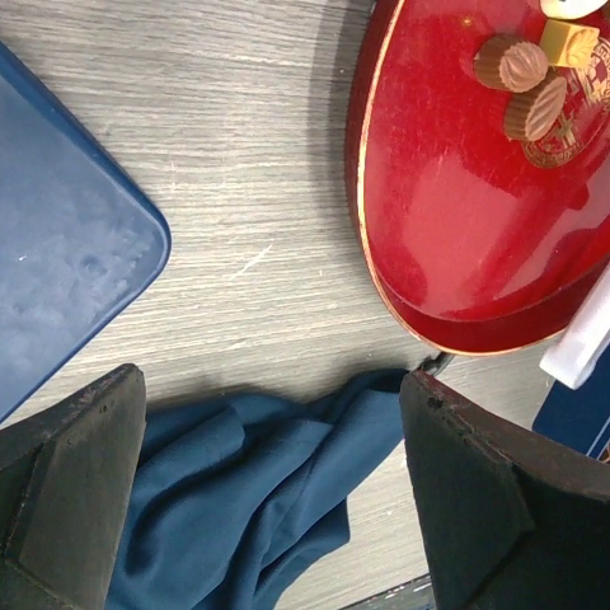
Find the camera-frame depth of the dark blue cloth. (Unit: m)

0.294 m

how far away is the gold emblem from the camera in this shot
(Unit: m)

0.297 m

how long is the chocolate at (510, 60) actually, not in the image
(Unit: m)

0.035 m

